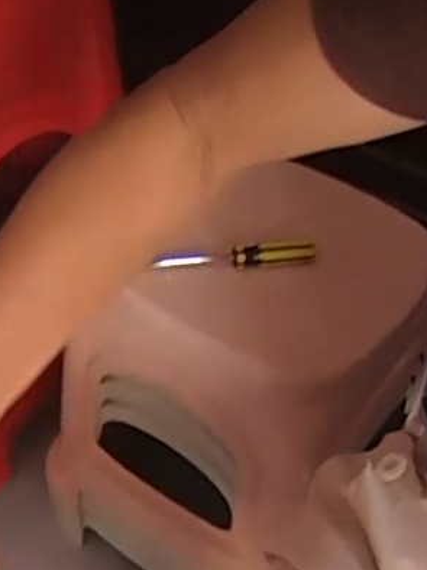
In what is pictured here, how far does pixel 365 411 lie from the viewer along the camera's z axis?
2.219ft

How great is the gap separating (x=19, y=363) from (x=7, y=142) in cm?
51.5

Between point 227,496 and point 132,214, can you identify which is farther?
point 227,496

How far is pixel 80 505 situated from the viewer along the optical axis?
84.1 centimetres

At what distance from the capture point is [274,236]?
706mm

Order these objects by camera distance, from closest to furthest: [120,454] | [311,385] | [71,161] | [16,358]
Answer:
1. [16,358]
2. [71,161]
3. [311,385]
4. [120,454]

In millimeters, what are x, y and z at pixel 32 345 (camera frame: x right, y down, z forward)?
(-75, 25, 335)

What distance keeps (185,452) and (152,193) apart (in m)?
0.386

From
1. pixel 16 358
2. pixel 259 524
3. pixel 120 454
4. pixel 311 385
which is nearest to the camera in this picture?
pixel 16 358

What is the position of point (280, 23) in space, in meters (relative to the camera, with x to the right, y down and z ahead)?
(0.028, -0.108, 0.345)

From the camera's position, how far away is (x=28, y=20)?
76.5 cm

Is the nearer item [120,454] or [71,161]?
[71,161]

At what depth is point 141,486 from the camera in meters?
0.755

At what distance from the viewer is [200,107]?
14.52 inches

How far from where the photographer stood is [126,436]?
0.740 m

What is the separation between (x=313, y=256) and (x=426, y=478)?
0.303 metres

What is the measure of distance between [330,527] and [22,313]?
200 mm

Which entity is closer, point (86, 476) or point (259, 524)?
point (259, 524)

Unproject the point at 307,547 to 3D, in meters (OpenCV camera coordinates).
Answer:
(0.049, 0.137, 0.414)

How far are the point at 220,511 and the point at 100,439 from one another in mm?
141

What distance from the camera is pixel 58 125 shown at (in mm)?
840

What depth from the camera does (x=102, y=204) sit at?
35.4cm

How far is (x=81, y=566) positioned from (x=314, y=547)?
548 mm
